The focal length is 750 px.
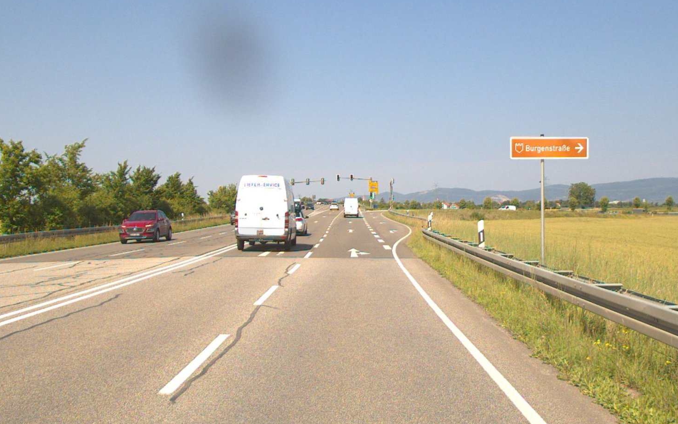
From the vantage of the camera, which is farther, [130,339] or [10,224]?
[10,224]

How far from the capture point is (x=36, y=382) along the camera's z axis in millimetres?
6795

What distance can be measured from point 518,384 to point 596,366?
703 mm

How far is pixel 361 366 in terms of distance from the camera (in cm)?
750

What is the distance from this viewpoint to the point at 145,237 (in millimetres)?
37698

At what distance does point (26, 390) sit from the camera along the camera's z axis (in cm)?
647

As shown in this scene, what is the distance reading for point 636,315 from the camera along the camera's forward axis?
7.03 metres

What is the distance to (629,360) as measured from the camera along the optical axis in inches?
277

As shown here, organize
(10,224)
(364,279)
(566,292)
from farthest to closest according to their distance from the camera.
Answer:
(10,224), (364,279), (566,292)

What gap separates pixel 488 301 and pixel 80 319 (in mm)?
6340

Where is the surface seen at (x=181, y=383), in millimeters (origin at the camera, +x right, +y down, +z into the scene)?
(-1391, 1450, 6698)

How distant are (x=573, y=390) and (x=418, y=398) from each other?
1471mm

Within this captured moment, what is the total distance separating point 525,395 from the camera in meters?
6.34

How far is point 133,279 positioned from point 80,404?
420 inches

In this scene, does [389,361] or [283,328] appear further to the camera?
[283,328]

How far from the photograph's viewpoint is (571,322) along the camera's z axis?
8.56 metres

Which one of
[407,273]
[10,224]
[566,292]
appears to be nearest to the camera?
[566,292]

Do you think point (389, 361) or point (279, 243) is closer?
point (389, 361)

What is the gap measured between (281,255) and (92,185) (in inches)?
1237

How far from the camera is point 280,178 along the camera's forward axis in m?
26.4

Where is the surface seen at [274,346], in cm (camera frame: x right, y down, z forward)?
(-74, 147, 861)

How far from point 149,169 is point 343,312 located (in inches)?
2484

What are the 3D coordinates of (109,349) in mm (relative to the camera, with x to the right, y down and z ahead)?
(-2519, 1444, 8338)
